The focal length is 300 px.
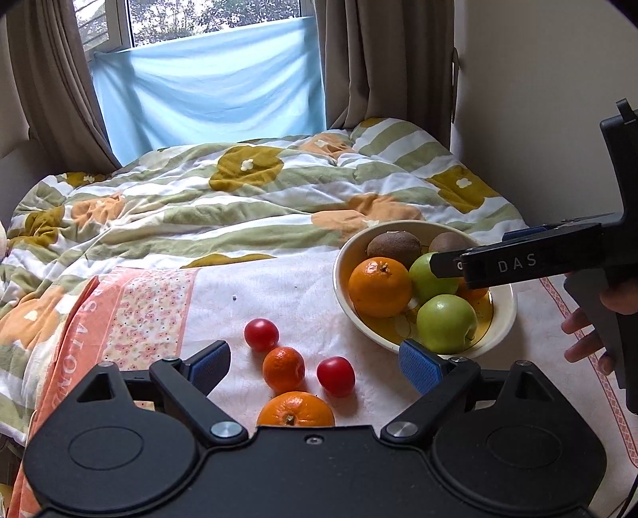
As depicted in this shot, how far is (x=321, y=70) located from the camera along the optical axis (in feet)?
3.76

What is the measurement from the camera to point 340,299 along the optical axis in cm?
27.5

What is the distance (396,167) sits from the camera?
2.726 ft

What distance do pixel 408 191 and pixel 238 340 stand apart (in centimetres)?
65.4

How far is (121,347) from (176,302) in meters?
0.09

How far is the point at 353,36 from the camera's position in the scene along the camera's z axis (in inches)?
33.95

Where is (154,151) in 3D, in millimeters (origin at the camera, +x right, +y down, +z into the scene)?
(-719, -563, 1116)

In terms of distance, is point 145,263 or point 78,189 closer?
point 145,263

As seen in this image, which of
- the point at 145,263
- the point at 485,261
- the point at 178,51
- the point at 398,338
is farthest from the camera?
the point at 178,51

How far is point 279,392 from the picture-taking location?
0.772ft

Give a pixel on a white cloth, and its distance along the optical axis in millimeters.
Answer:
(311, 295), 328 millimeters

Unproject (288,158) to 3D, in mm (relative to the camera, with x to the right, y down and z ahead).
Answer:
(-83, -367, 876)

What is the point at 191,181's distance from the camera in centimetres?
91.8

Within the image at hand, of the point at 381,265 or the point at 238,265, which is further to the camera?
the point at 238,265

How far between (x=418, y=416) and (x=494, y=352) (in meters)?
0.25

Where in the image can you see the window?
[207, 28]

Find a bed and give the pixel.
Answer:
(240, 207)

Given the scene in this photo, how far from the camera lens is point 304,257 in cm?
38.6

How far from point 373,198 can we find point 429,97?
0.82 metres

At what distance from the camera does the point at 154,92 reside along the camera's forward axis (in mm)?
1113
